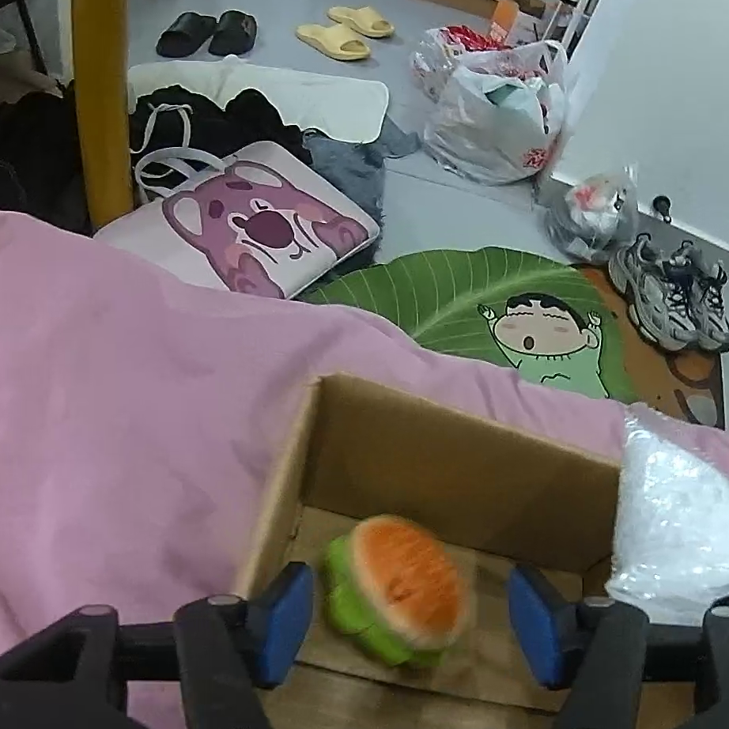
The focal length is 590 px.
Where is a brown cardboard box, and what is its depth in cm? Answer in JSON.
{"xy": [458, 452], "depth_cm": 21.3}
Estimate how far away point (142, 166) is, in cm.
83.7
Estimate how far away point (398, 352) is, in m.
0.310
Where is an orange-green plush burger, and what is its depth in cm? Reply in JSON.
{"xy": [399, 591], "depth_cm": 20.7}
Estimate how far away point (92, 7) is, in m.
0.475
